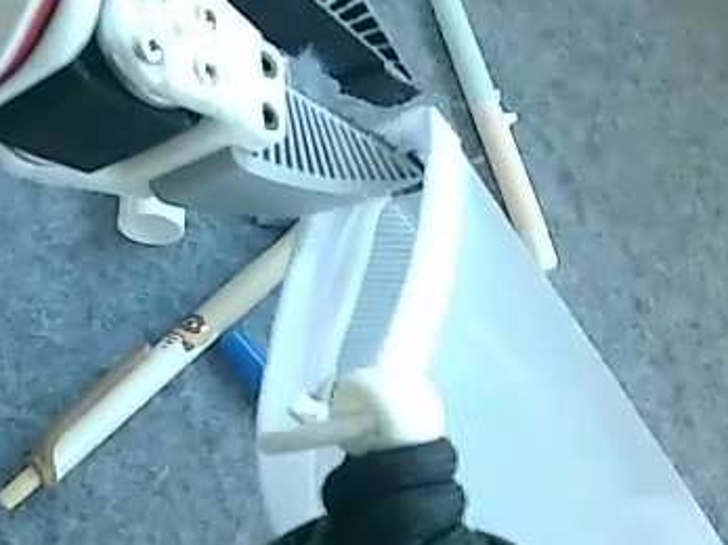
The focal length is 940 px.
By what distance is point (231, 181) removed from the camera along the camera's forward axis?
0.175 metres

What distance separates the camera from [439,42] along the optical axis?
39.2cm

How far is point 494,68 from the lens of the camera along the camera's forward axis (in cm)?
39.7

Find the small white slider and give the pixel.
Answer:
[355, 416]

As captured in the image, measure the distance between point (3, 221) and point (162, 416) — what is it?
74 mm

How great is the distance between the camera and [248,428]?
290 mm

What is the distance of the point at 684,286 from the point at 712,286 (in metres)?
0.015

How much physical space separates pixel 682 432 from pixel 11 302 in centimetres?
23.7

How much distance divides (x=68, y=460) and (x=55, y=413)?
0.017m

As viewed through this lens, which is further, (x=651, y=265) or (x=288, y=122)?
(x=651, y=265)

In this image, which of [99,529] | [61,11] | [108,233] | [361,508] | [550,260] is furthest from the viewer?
[550,260]

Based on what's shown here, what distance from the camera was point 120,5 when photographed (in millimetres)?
146

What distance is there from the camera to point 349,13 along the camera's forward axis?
211 mm

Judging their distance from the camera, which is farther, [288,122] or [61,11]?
[288,122]

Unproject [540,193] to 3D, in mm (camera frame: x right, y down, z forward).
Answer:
(70, -31, 376)

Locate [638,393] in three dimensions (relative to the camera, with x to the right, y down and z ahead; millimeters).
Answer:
(104, 45, 350)

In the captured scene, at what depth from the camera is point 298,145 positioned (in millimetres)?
187

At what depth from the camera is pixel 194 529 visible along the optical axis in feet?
0.890
